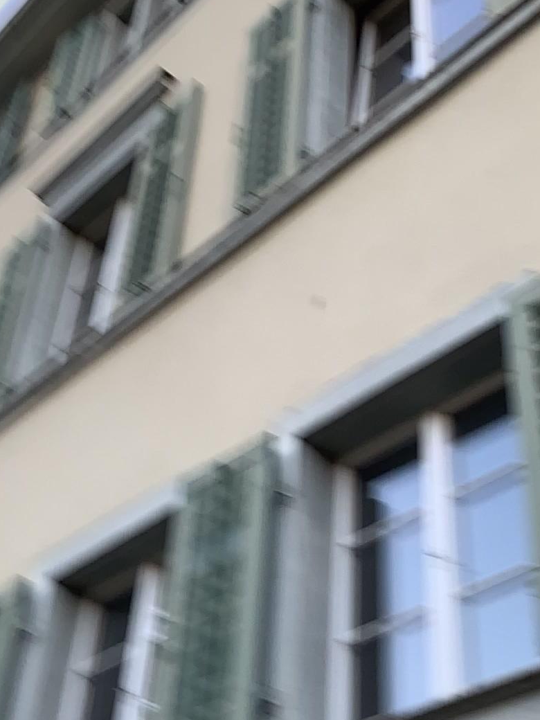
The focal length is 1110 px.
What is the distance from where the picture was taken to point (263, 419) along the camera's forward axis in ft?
14.0

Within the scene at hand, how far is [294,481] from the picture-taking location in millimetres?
3819

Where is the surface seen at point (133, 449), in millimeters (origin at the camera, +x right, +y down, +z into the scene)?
(-610, 404, 4986)

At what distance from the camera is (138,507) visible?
4.66 metres

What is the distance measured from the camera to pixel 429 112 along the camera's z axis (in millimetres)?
4501

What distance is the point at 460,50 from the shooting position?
4523 millimetres

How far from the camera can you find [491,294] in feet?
11.7

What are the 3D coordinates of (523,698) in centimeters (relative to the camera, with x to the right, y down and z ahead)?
(61, 82, 265)

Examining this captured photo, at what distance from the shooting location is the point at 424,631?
11.0 feet

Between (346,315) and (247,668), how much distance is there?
1.41 meters

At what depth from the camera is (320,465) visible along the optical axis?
13.0 feet

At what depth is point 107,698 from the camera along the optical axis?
4.49 meters

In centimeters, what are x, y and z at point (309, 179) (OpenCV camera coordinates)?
(18, -79, 487)
